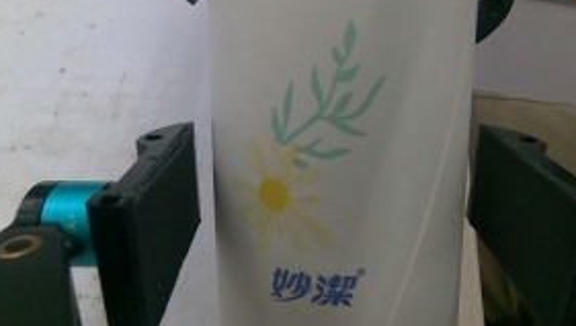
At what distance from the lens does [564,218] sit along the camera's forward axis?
7.1 cm

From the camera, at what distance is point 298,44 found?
0.074m

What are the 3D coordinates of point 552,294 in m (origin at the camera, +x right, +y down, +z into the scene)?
(0.045, 0.022, 0.075)

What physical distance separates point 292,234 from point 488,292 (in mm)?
288

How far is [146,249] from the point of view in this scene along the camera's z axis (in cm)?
7.8

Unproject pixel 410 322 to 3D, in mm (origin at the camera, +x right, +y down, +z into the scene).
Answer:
(24, 31, 86)

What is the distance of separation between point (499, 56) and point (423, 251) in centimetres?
111.8

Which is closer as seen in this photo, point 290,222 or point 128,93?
point 290,222

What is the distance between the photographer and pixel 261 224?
3.27 inches

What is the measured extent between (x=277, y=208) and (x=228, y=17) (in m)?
0.037

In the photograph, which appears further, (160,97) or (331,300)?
(160,97)

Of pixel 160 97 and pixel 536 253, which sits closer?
pixel 536 253

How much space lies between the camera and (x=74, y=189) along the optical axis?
0.273 ft

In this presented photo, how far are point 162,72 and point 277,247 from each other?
17.6cm

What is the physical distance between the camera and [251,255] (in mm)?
86

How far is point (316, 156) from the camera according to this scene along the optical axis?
0.076 meters

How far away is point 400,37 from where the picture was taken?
72 mm

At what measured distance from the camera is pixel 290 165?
7.8cm

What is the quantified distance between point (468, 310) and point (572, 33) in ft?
3.849

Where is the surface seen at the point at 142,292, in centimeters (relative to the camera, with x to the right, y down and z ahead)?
(-2.5, 2.2, 7.7)
